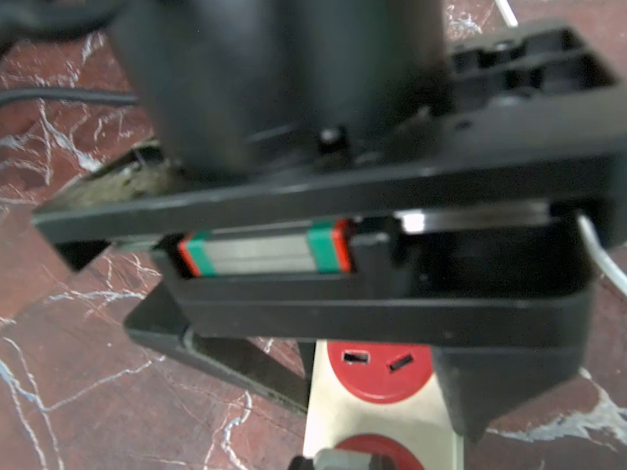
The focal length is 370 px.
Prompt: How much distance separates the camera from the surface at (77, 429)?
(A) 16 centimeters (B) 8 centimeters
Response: (A)

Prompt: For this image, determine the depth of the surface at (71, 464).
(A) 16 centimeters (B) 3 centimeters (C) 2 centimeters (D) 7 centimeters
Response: (A)

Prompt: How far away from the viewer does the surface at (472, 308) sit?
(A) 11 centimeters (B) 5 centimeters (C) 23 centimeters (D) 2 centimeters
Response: (B)

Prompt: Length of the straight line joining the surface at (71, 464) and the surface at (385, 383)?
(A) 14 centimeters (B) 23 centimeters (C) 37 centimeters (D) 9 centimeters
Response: (A)

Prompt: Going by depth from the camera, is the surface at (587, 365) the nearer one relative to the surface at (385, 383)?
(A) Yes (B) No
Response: (B)

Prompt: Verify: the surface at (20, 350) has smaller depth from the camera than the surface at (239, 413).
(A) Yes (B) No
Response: (B)

